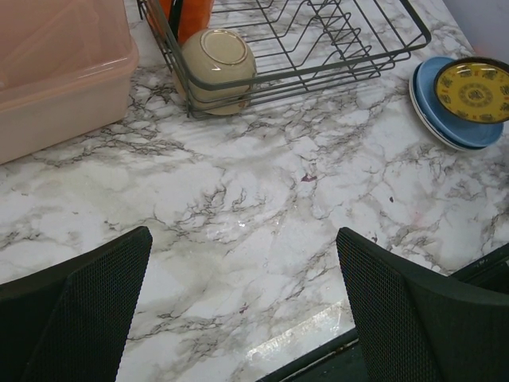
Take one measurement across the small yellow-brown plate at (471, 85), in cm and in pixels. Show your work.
Real size ≈ 11.2 cm
Opposite edges: (471, 57), (471, 121)
Apparent size = 121 - 57 = 64 px
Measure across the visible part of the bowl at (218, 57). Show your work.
Real size ≈ 10.4 cm
Opposite edges: (203, 110), (227, 30)
Apparent size = √((227 - 203)² + (110 - 30)²) = 84 px
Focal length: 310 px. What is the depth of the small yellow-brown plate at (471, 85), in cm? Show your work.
Depth = focal length × real size / apparent size = 310 × 11.2 / 64 = 54.2 cm
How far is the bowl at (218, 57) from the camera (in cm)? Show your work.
Depth = focal length × real size / apparent size = 310 × 10.4 / 84 = 38.4 cm
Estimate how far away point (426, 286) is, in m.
0.079
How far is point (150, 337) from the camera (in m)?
0.323
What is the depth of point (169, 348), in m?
0.325
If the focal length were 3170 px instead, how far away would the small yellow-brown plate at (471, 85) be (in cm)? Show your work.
Depth = focal length × real size / apparent size = 3170 × 11.2 / 64 = 554.8 cm
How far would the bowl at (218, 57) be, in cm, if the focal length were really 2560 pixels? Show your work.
Depth = focal length × real size / apparent size = 2560 × 10.4 / 84 = 317.0 cm
